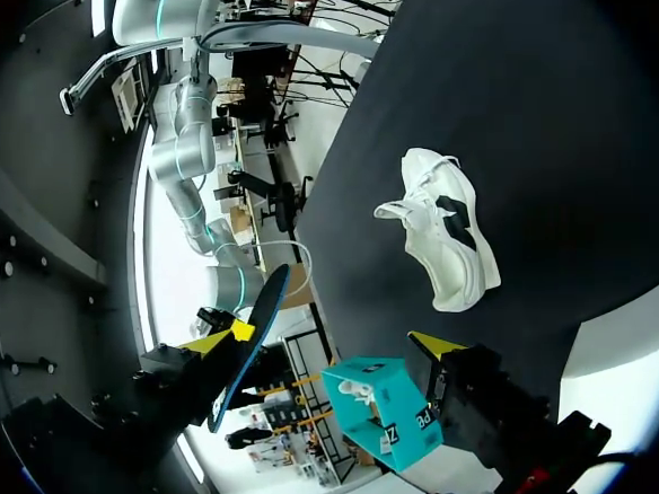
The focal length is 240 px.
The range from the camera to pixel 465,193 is 0.34 metres.
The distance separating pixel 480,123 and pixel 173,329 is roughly 3.66 metres.
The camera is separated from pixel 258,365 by 2.28 metres.
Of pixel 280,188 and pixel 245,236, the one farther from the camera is pixel 245,236.
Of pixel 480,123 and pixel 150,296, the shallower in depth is pixel 480,123.
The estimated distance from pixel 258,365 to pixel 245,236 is 1.91 metres.
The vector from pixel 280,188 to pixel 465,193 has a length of 2.47 metres.
